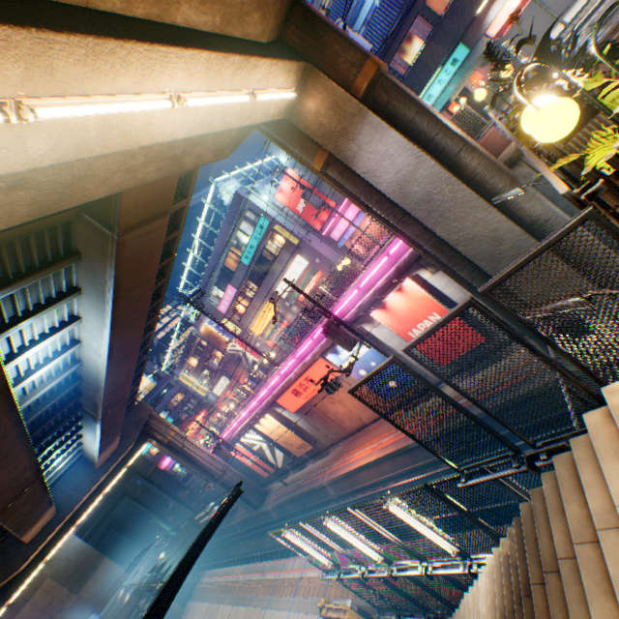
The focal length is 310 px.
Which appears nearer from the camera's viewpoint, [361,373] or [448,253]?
[448,253]

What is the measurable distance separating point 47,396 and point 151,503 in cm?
4434

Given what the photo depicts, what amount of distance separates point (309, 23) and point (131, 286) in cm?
969

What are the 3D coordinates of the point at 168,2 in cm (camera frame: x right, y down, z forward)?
(-211, -460, 464)

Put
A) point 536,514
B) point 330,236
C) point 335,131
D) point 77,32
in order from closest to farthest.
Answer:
point 77,32, point 536,514, point 335,131, point 330,236

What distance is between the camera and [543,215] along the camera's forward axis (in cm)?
877

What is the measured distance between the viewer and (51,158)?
12.9ft

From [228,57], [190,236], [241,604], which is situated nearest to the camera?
[228,57]

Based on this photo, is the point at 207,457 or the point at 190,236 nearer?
the point at 207,457

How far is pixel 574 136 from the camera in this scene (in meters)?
5.35

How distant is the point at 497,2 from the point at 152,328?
26.5 meters

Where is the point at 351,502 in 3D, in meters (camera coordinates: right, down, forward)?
(2.57, 11.79, 18.91)

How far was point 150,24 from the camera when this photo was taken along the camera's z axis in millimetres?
4512

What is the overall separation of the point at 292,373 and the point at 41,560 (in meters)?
22.4

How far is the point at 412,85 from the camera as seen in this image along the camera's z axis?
699 inches

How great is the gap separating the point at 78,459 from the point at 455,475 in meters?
29.5

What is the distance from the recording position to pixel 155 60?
4312mm

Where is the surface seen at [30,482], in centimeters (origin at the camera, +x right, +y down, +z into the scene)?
(-1309, 810, 1452)

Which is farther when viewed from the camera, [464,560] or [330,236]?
[330,236]

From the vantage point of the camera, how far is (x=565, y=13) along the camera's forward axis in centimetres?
1892

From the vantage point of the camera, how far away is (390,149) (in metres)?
8.88

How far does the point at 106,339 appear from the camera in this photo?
1224cm

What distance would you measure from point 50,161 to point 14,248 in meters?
5.87
